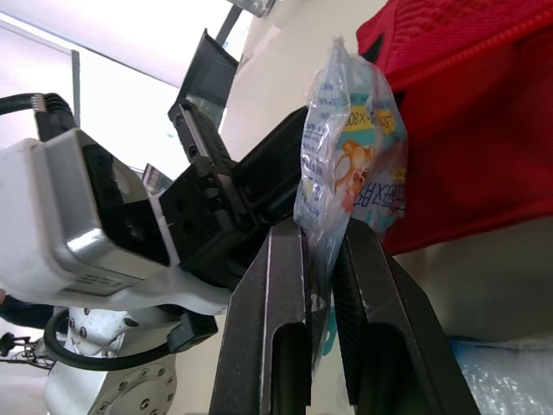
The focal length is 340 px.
Weighing pixel (105, 238) against pixel (153, 323) for camera distance, the nearer is pixel (105, 238).
Pixel (208, 303) is at a depth of 14.2 centimeters.
Comparing how far pixel (288, 277) and pixel (463, 226) are from the camera, the farther is pixel (463, 226).
The distance of pixel (288, 277) from pixel (153, 323) is about 12.9 centimeters.
As the crow flies, pixel (487, 156) to pixel (49, 101) is 17.6 centimeters.
Seen from the camera, pixel (49, 101) lies at a depth of 13.5 centimeters.
In camera coordinates, pixel (487, 156) has a depth of 12.9 centimeters.
The distance of pixel (463, 226) from pixel (105, 238) is about 12.8 centimeters.
